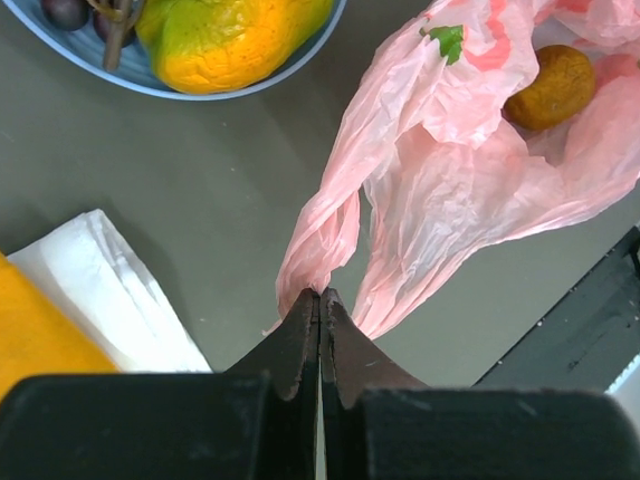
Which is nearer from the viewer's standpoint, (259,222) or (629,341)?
(259,222)

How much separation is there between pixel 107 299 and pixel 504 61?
8.60 inches

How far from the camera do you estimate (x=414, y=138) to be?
22.0cm

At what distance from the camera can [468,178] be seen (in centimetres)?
21.4

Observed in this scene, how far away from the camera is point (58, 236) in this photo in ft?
0.715

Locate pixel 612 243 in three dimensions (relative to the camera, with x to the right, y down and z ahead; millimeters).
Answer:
(284, 4, 420)

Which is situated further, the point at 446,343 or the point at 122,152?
the point at 446,343

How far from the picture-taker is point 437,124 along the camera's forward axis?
0.696ft

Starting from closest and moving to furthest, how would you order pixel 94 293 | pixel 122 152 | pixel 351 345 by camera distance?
1. pixel 351 345
2. pixel 94 293
3. pixel 122 152

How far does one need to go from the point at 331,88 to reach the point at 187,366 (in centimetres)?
19.8

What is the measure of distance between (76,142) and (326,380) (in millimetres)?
221

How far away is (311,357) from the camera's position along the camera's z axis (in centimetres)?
9.1

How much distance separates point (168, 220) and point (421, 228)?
14.9cm

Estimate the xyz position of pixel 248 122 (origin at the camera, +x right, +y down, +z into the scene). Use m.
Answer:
(-0.045, -0.073, 0.272)

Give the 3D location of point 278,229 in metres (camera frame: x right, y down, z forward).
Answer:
(-0.027, -0.007, 0.286)

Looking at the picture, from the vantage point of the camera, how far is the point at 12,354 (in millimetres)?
190

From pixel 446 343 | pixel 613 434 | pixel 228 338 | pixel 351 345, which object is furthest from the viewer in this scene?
pixel 446 343

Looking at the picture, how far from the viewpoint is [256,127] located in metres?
0.274

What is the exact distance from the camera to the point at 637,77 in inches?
11.16

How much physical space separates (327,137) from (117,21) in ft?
0.470

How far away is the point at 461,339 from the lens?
356 millimetres

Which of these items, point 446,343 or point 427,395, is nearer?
point 427,395
